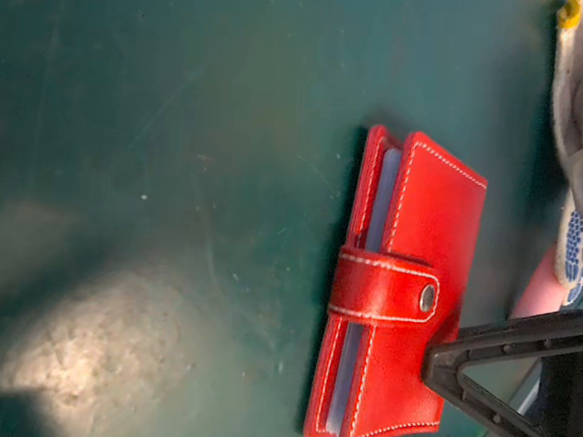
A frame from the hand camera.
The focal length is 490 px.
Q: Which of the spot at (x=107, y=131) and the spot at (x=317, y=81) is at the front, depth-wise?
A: spot at (x=107, y=131)
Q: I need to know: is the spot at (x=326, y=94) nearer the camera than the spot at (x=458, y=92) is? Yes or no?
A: Yes.
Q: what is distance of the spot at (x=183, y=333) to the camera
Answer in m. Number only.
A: 0.13
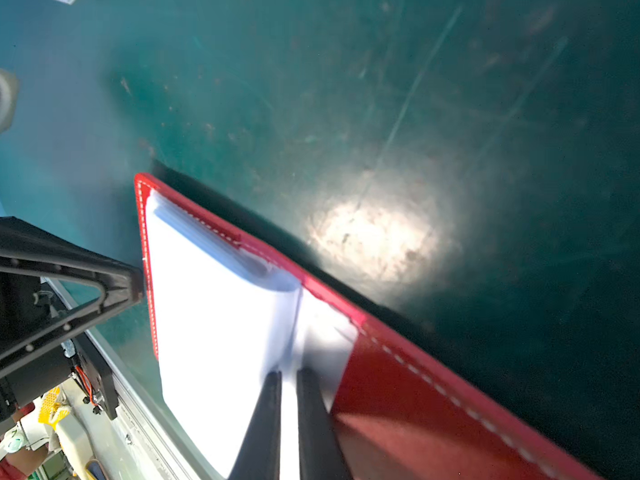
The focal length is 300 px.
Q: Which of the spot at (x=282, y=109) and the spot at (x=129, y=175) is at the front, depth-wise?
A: spot at (x=282, y=109)
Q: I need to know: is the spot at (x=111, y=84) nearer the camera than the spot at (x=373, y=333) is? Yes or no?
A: No.
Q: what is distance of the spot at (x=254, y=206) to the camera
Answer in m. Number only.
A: 0.09
